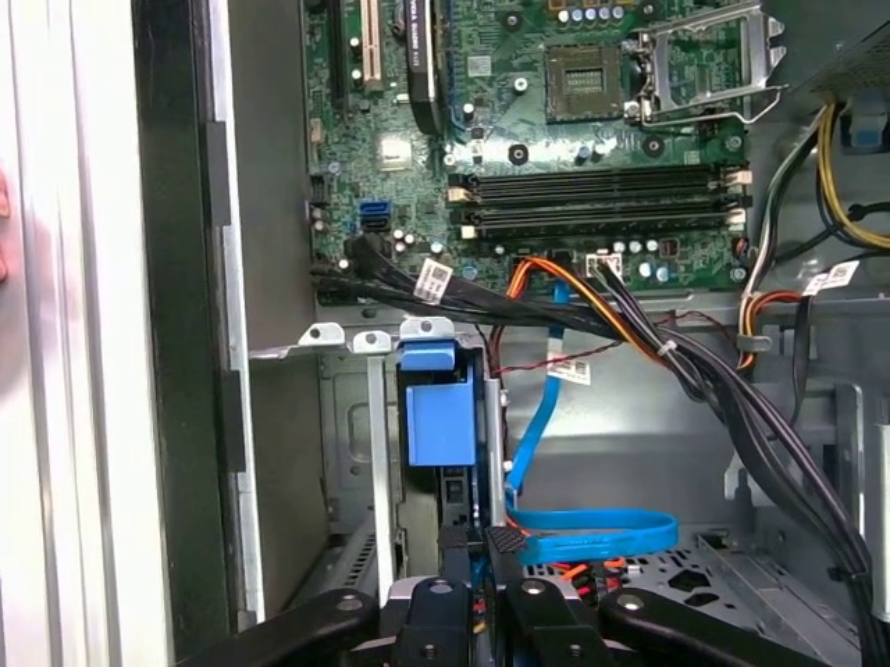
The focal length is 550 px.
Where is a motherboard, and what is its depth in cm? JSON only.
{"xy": [480, 139], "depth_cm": 31.5}
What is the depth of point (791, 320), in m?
0.262
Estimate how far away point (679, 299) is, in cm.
31.6
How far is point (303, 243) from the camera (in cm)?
29.7
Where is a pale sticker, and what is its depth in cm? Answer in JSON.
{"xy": [434, 277], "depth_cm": 24.6}
